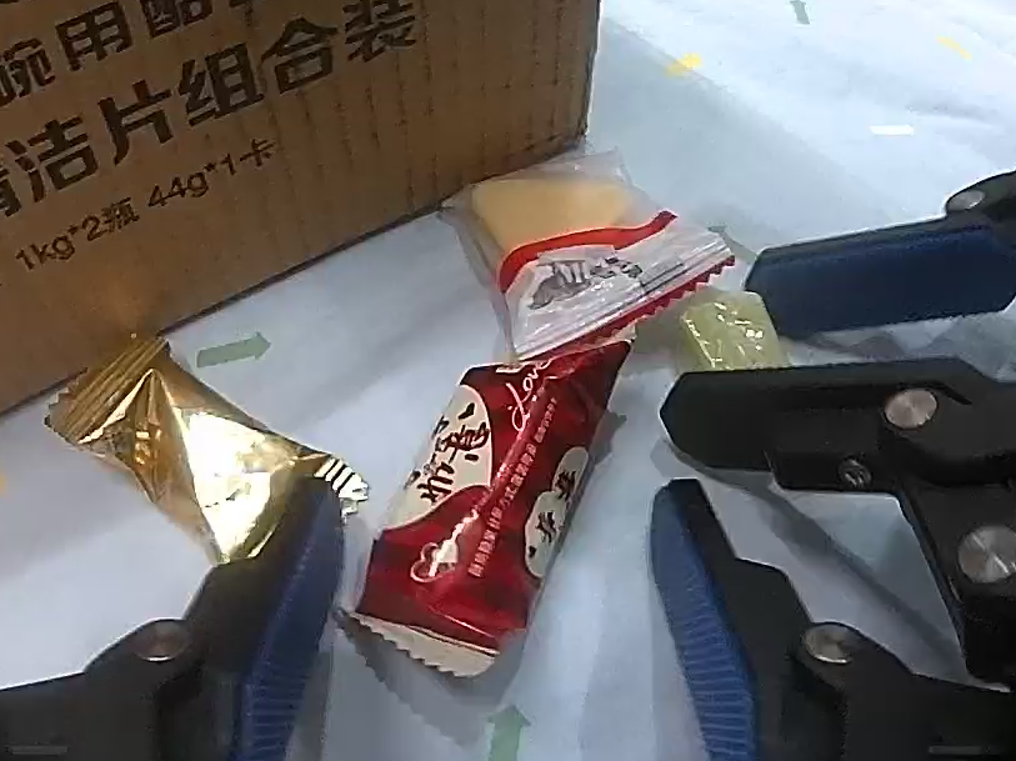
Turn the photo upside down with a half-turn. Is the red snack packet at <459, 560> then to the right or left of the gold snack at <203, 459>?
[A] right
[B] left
B
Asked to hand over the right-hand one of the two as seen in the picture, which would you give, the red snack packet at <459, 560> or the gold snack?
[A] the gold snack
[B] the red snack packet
B
